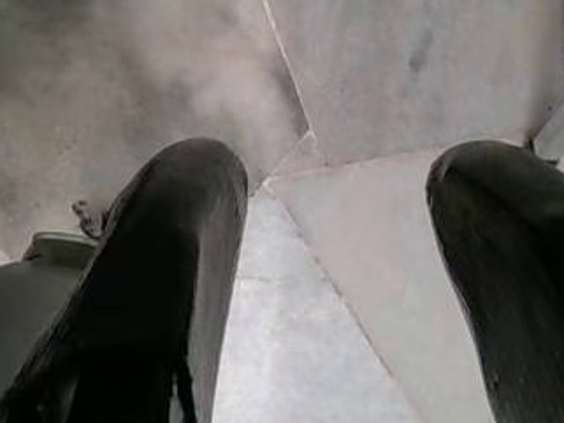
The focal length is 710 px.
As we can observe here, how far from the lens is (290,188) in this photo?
658 millimetres

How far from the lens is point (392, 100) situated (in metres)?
0.66

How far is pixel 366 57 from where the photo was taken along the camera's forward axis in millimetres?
649

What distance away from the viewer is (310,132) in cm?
65.3

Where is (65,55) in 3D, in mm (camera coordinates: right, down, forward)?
(-197, -143, 628)

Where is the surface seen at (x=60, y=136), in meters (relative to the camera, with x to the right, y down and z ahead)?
(-0.204, -0.070, 0.637)

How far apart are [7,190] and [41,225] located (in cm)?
4.5

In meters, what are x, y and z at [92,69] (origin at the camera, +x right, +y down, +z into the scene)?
(-0.174, -0.130, 0.631)

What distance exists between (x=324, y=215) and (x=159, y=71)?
0.20m

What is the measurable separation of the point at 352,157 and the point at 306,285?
0.414ft

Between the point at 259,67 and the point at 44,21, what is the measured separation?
0.653ft

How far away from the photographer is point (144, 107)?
2.099 feet

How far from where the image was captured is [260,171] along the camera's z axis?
0.65m

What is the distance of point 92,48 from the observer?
2.063 ft

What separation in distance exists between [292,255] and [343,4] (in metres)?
0.23

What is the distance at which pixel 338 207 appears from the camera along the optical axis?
2.174 ft

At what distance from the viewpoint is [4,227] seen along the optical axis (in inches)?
25.32

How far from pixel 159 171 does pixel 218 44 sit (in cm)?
56.6
